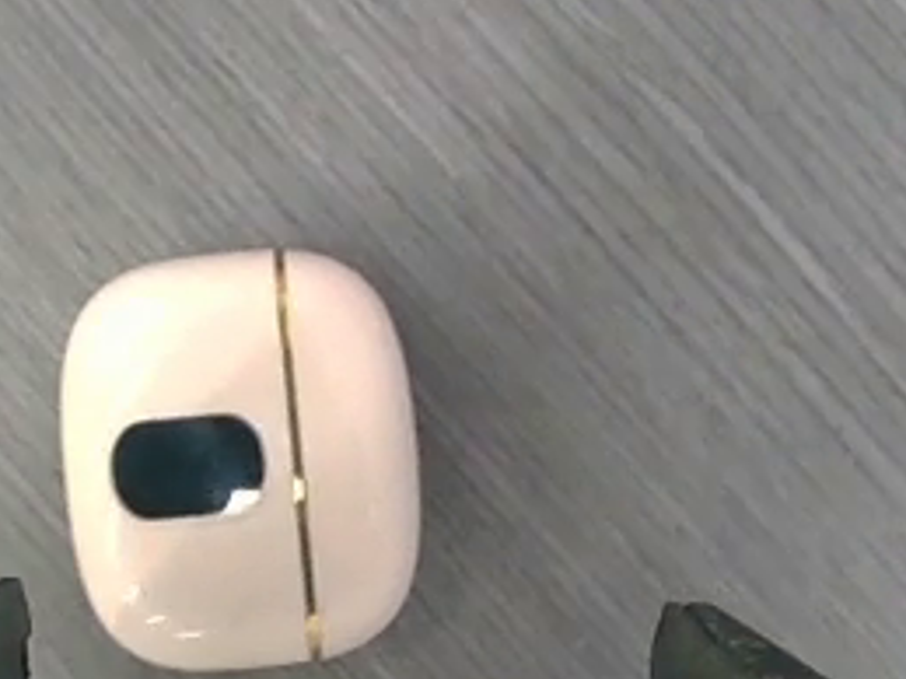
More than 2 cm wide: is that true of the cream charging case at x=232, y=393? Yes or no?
yes
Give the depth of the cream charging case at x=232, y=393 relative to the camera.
roughly 16.6 cm
